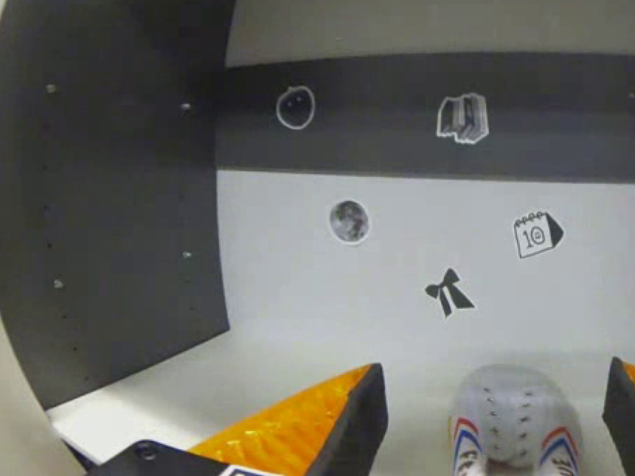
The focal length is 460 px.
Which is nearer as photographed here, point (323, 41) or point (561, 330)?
point (561, 330)

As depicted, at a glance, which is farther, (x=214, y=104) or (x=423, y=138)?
(x=214, y=104)

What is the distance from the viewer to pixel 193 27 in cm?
39.3

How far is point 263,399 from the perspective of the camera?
361 mm

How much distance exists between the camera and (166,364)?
0.415 meters

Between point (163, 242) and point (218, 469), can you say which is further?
point (163, 242)

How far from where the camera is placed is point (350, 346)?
0.430 m

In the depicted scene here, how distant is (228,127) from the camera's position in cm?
45.2

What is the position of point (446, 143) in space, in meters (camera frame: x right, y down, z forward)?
(0.103, -0.087, 0.349)

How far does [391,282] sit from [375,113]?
16.9 centimetres

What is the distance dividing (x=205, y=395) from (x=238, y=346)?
0.109m

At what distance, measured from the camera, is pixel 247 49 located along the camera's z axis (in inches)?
16.92

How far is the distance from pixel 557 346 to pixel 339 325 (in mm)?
202

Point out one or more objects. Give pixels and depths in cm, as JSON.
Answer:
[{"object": "cabinet shelf", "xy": [156, 405], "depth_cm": 34.2}, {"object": "back wall", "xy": [472, 257], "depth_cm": 35.6}]

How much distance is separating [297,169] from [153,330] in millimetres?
223

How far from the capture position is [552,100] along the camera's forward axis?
301 millimetres

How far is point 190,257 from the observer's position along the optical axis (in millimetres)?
447

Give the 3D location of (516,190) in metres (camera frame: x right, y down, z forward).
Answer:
(0.156, -0.042, 0.328)
